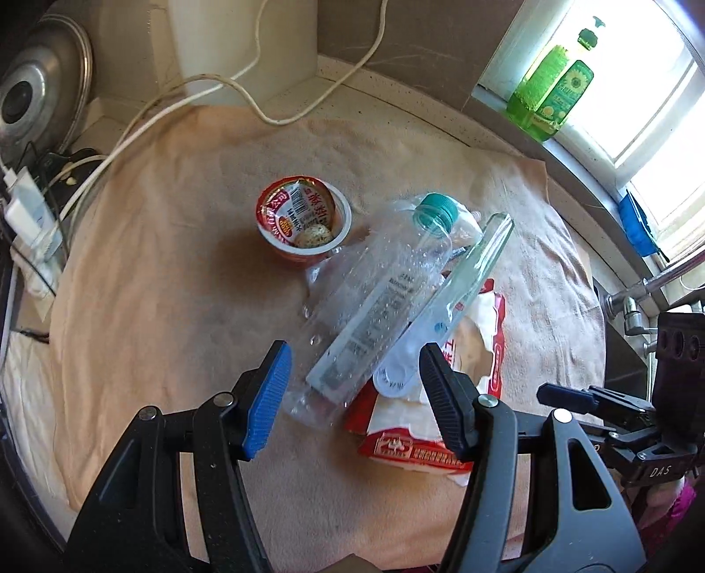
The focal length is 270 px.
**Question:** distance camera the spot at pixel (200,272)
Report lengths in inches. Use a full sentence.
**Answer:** The spot at pixel (200,272) appears at a camera distance of 7.9 inches.

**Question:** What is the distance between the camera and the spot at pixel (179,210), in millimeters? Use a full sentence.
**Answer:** The spot at pixel (179,210) lies at roughly 219 millimeters from the camera.

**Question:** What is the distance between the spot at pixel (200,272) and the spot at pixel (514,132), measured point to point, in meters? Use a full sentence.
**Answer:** The segment joining the spot at pixel (200,272) and the spot at pixel (514,132) has a length of 0.494 meters.

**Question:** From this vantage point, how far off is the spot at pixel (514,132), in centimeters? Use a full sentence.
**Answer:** The spot at pixel (514,132) lies at roughly 35.4 centimeters from the camera.

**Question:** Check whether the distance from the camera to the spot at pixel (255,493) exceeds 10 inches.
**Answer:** no

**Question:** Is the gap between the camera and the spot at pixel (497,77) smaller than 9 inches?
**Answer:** no

